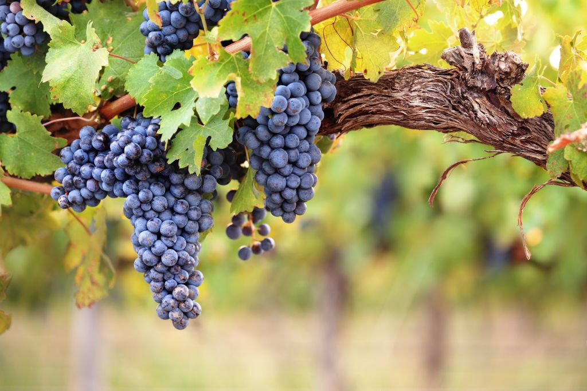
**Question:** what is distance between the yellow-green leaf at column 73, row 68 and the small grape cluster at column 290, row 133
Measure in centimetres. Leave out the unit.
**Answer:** 19.4

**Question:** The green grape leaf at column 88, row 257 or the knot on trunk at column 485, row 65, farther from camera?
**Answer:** green grape leaf

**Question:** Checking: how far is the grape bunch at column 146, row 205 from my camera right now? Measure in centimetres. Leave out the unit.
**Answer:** 75.7

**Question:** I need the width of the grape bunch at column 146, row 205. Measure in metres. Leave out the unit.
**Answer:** 0.114

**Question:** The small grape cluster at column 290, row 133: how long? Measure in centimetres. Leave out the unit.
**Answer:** 14.9

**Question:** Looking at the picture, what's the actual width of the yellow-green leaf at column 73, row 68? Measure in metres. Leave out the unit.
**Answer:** 0.073

